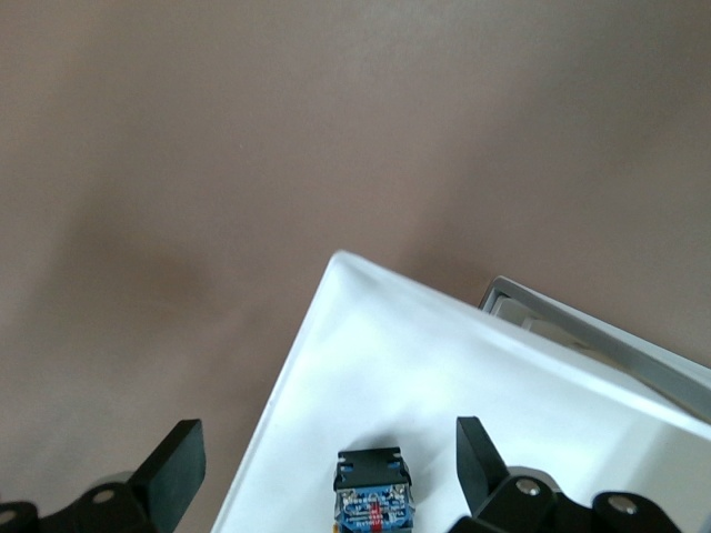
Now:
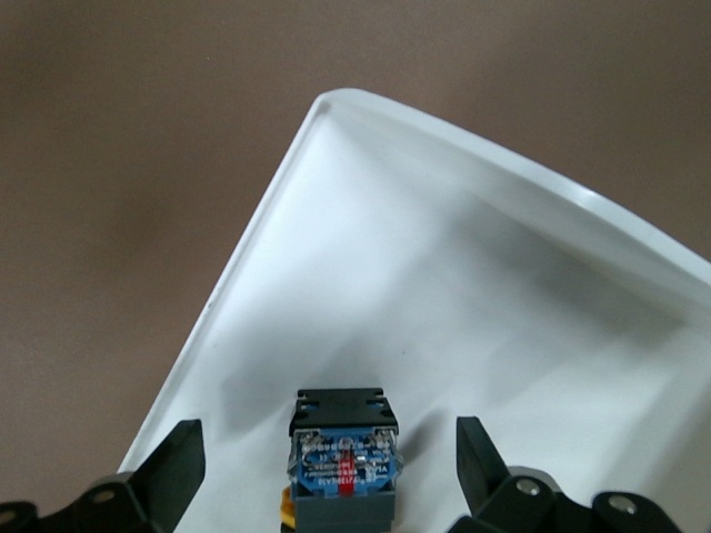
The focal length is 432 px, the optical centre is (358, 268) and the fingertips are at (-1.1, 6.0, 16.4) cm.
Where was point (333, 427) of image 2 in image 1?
[364, 486]
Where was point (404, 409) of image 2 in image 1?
[416, 464]
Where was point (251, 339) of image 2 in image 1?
[301, 420]
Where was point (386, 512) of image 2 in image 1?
out of view
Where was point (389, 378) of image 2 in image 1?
[404, 439]
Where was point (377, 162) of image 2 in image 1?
[380, 295]
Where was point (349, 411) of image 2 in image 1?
[375, 471]
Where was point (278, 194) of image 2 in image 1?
[311, 324]
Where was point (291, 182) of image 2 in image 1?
[320, 315]
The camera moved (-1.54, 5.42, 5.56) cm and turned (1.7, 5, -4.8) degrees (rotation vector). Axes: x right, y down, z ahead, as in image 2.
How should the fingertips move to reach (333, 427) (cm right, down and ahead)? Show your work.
Match in image 1: (364, 486)
Lens distortion: small
Without the rotation = (364, 486) rotated by (-1.7, -5, 4.8) degrees = (307, 501)
Parallax in y = 501 − 427 = 74 px
Pixels from centre = 501 − 268 = 233 px
Depth = (focal length × move down − pixels from centre × move ahead) / parallax = (432 × 5.42 − 233 × 5.56) / 74 = (2341.44 − 1295.48) / 74 = 1045.96 / 74 = 14.1 cm
Right of the camera = (x − centre x) × depth / focal length = (333 − 358) × 14.1 / 432 = -0.8 cm
Down from the camera = (y − centre y) × depth / focal length = (427 − 268) × 14.1 / 432 = 5.2 cm
Offset = (right, down, depth) − fingertips = (-0.8, 5.2, 14.1) − (-1.1, 6.0, 16.4) = (0.3, -0.8, -2.3) cm
Would closing now pinch that exact spot? yes
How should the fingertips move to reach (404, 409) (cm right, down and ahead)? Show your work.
Match in image 1: (416, 464)
Lens distortion: small
Without the rotation = (416, 464) rotated by (-1.7, -5, 4.8) degrees = (361, 481)
Parallax in y = 481 − 409 = 72 px
Pixels from centre = 481 − 268 = 213 px
Depth = (focal length × move down − pixels from centre × move ahead) / parallax = (432 × 5.42 − 213 × 5.56) / 72 = (2341.44 − 1184.28) / 72 = 1157.16 / 72 = 16.1 cm
Right of the camera = (x − centre x) × depth / focal length = (404 − 358) × 16.1 / 432 = 1.7 cm
Down from the camera = (y − centre y) × depth / focal length = (409 − 268) × 16.1 / 432 = 5.3 cm
Offset = (right, down, depth) − fingertips = (1.7, 5.3, 16.1) − (-1.1, 6.0, 16.4) = (2.8, -0.7, -0.3) cm
Would closing now pinch that exact spot? maybe
